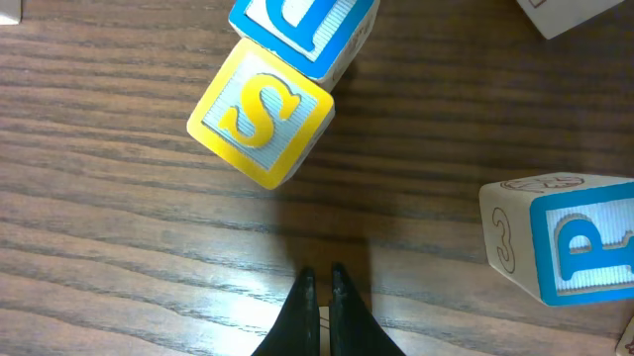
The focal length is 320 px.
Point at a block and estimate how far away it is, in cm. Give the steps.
Pixel: (263, 114)
Edges: (228, 161), (293, 69)
Apparent span = sqrt((293 - 228)**2 + (161 - 69)**2) = 113 px
Actual span ~ 2.9 cm
Distance from the camera = focal length * actual span / apparent span = 320 * 2.9 / 113 = 8.2 cm
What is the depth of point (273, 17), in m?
0.082
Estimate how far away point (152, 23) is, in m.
0.114
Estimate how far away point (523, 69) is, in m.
0.106
